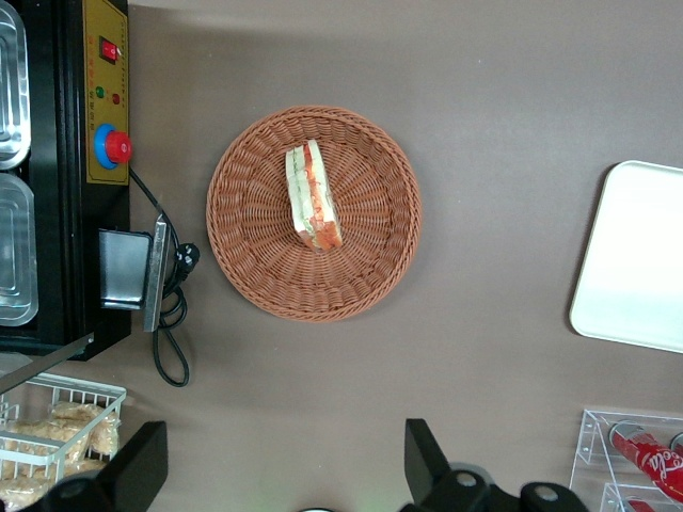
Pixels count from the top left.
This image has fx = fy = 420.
What depth would a depth sensor at the camera report for point [623, 480]? In cm, please.
Answer:
65.6 cm
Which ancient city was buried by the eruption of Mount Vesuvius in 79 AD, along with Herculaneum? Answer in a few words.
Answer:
Pompeii
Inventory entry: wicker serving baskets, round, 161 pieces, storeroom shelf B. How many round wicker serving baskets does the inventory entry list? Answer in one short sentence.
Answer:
The entry lists 161 pieces.
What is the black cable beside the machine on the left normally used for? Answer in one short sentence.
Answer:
It is normally used to supply electrical power to an appliance.
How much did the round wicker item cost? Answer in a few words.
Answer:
Can't tell from the photo.
How much farther away does point [543, 157] sit than the sandwich @ [313, 197]? In cm, please.
Answer:
9.2 cm
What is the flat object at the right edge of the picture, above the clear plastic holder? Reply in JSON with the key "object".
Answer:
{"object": "white tray"}
